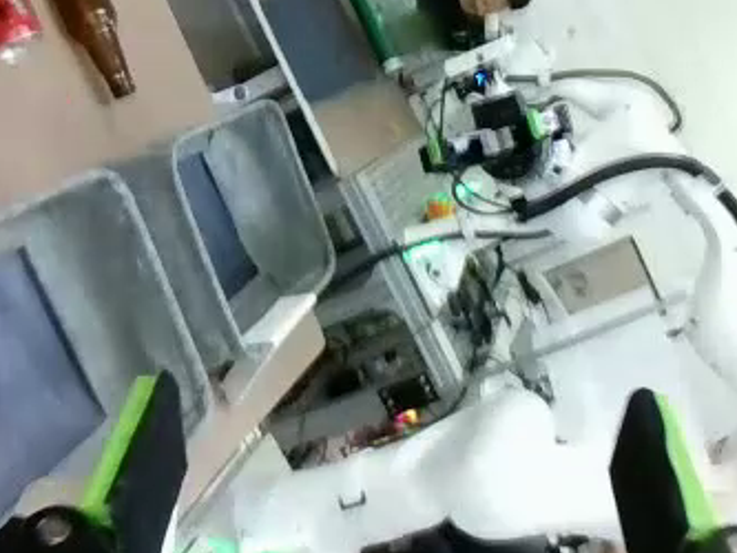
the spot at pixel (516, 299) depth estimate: 250 cm.
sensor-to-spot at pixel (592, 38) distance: 311 cm.
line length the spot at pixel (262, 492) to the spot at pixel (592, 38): 268 cm.
